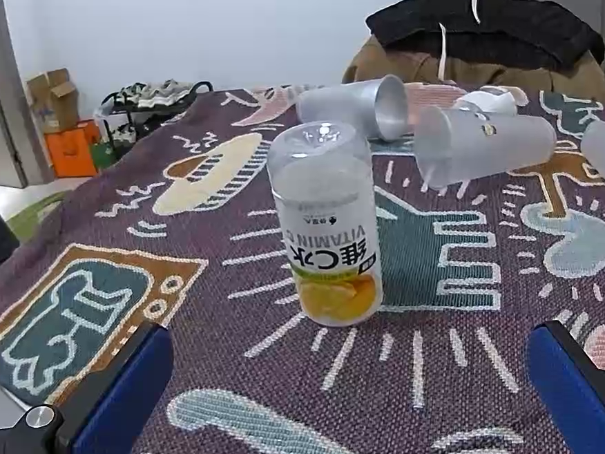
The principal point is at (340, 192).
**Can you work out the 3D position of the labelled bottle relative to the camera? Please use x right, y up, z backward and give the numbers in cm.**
[-1.5, 2.2, -23.3]

